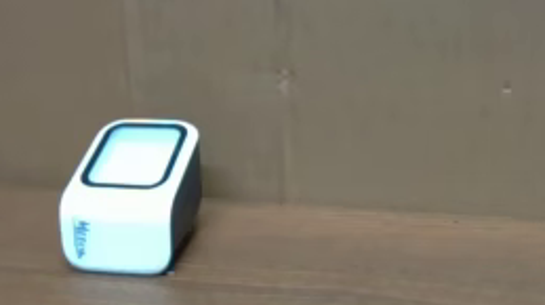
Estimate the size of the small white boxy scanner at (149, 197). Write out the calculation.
True size: about 11.1 cm
Endpoints: (62, 197), (200, 197)
Apparent size = 200 - 62 = 138 px
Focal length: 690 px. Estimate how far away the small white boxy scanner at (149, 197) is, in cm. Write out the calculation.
Distance from the camera = focal length * true size / apparent size = 690 * 11.1 / 138 = 55.5 cm
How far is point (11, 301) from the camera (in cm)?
49.6
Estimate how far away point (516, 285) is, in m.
0.503
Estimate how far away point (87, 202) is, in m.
0.514
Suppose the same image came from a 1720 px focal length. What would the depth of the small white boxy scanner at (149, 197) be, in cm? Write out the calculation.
Distance from the camera = focal length * true size / apparent size = 1720 * 11.1 / 138 = 138.3 cm
